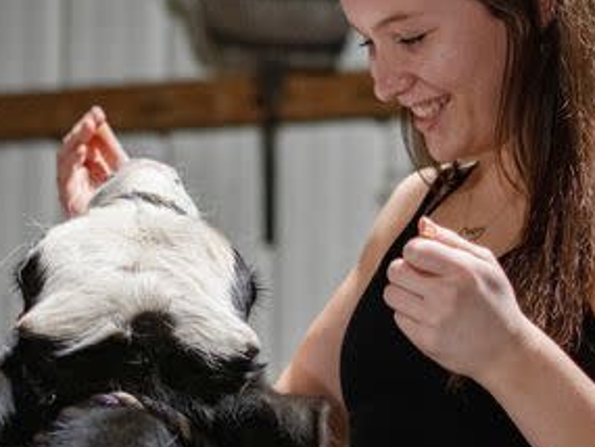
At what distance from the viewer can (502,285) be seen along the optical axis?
135 cm

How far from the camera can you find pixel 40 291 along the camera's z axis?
67.9 inches

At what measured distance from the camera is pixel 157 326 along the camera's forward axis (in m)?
1.64

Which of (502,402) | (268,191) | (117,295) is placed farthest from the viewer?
(268,191)

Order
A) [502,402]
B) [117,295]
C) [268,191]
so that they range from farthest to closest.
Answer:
1. [268,191]
2. [117,295]
3. [502,402]

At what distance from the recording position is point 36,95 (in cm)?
661

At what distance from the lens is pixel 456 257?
1.33m

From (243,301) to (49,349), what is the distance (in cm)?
23

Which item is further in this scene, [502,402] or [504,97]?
[504,97]

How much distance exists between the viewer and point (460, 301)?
52.3 inches

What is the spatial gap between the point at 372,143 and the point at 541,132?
450cm

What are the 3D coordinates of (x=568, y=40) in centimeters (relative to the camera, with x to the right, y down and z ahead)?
(25, -17, 162)

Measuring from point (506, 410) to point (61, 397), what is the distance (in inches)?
16.4

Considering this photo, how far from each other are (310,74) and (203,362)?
15.0 feet

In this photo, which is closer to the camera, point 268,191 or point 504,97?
point 504,97

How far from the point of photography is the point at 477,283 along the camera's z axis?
4.36 ft

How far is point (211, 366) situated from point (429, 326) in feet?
1.12

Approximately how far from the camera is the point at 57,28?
6.78m

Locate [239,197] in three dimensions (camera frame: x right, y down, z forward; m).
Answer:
(-0.21, -0.09, 6.30)

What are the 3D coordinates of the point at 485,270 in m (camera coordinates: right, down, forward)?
(0.14, 0.04, 1.34)

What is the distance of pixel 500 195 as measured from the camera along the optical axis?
1703mm

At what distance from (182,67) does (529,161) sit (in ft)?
16.3
